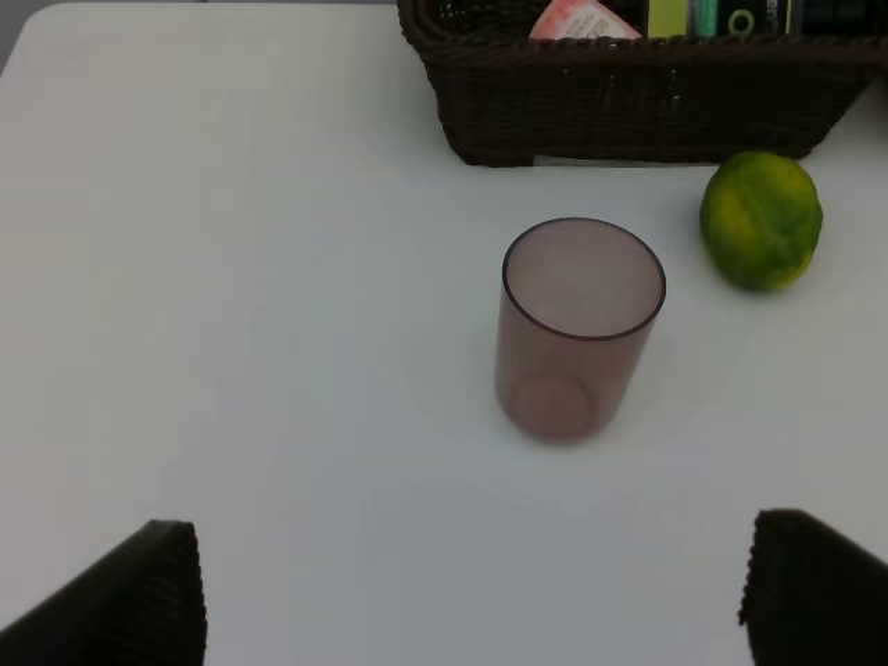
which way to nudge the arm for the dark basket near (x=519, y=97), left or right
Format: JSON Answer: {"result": "right"}
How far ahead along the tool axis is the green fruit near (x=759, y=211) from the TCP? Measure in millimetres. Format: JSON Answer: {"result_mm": 319}
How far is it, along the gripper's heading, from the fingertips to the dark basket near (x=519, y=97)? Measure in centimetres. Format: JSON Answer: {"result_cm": 38.7}
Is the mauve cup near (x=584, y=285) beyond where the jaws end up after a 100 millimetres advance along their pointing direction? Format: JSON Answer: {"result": true}
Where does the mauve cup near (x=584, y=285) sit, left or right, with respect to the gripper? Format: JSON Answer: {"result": "right"}
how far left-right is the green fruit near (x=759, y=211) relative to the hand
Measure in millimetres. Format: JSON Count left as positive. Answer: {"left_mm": -156}
